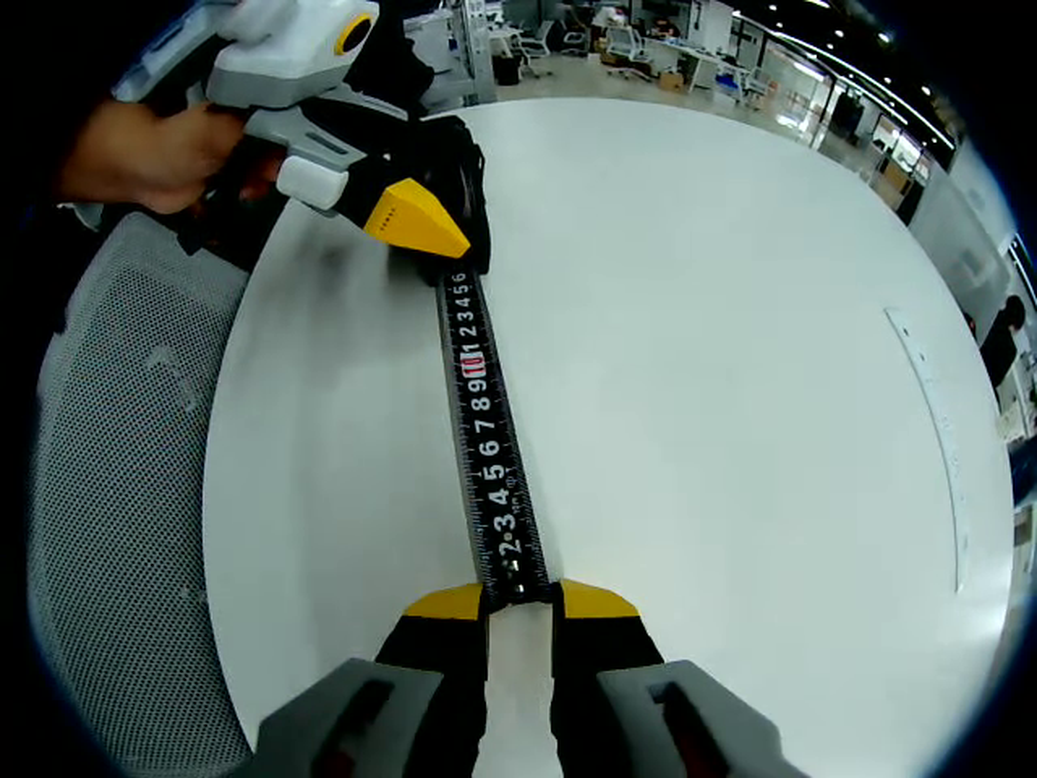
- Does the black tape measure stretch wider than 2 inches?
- No.
